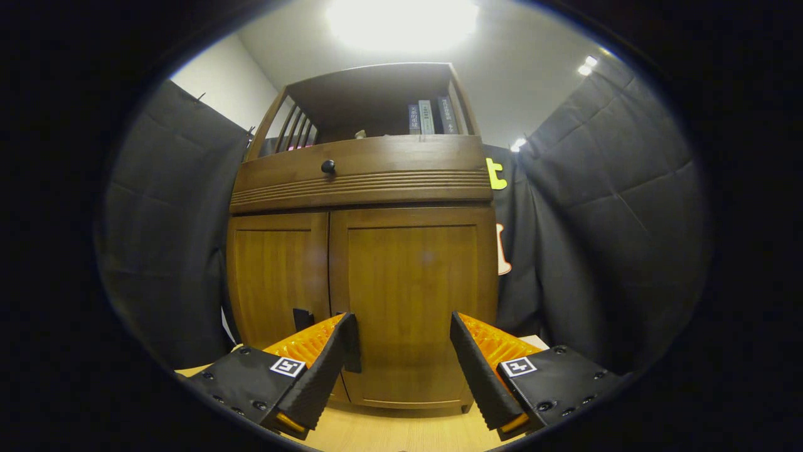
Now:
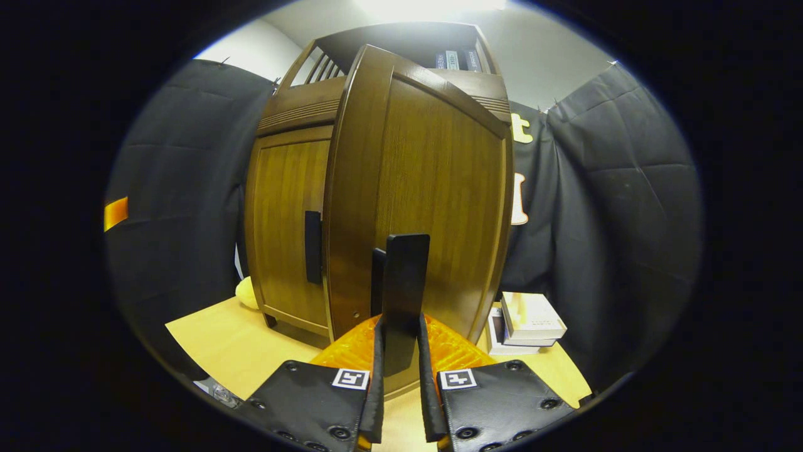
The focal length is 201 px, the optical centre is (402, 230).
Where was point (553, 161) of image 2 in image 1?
[528, 201]
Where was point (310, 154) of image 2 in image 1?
[289, 245]
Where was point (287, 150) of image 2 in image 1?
[263, 237]
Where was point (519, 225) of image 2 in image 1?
[504, 274]
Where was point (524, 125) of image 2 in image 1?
[497, 170]
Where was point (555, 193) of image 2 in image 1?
[535, 235]
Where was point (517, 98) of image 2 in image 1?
[489, 139]
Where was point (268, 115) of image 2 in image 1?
[241, 190]
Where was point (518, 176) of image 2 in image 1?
[498, 226]
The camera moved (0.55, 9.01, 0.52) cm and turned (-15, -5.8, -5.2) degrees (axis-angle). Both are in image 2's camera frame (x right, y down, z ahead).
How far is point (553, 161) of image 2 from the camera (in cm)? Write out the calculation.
Same point in image 1: (528, 201)
Lens distortion: too large to triangulate
Depth by eye ≈ 86.9 cm
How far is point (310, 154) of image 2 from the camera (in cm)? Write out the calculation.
Same point in image 1: (289, 245)
Lens distortion: too large to triangulate
Depth by eye ≈ 33.1 cm
